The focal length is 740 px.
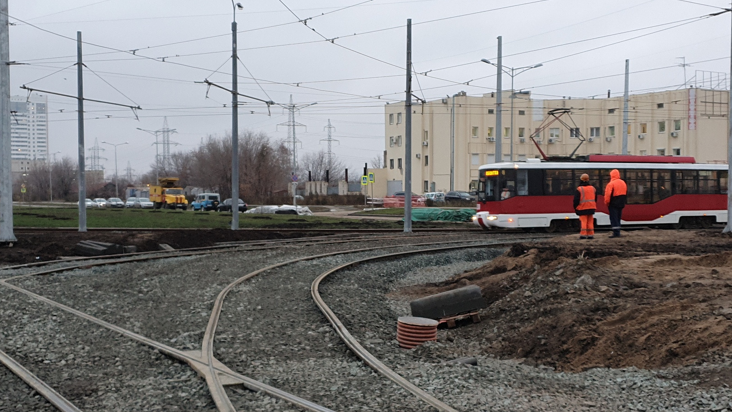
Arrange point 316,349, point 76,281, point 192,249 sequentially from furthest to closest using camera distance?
point 192,249 → point 76,281 → point 316,349

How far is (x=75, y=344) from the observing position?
9079 millimetres

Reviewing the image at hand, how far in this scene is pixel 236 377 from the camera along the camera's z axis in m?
7.23

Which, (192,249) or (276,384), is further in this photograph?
(192,249)

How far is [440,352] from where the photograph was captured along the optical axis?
9159mm

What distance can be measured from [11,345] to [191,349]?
7.81 feet

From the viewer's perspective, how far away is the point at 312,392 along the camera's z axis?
6.86 m

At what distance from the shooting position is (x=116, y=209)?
6901 centimetres

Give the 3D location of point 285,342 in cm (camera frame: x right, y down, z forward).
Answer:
(-99, 169, 908)

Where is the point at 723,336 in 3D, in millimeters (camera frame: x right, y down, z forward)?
(3808, 1399, 7949)

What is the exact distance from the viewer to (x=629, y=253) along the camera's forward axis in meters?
14.8

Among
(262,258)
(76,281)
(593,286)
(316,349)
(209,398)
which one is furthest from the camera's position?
(262,258)

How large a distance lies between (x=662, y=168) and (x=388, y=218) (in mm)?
18262

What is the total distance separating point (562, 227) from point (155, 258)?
15.5 meters

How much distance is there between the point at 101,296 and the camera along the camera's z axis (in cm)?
1284

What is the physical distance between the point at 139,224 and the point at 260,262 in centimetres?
2110

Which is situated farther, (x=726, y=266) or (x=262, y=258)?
(x=262, y=258)

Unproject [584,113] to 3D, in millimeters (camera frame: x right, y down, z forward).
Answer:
(23159, -9760, 79532)

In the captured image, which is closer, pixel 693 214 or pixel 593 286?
pixel 593 286

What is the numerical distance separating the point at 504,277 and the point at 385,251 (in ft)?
20.8

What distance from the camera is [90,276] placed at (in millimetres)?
15457

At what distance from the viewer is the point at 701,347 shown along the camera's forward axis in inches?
312

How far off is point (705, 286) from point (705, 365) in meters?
3.33
